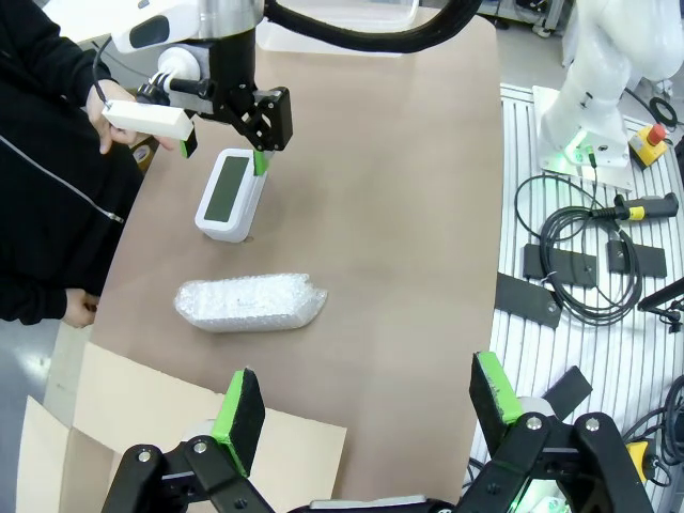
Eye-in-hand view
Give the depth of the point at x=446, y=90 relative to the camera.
Looks like 24.1 inches.
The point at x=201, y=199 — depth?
Roughly 23.3 inches from the viewpoint.
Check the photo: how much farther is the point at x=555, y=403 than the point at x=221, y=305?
Depth difference is 3.8 inches.
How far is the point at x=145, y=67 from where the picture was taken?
76.6 inches or so.
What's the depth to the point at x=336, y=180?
Around 22.6 inches.
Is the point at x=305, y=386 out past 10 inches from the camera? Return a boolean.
True
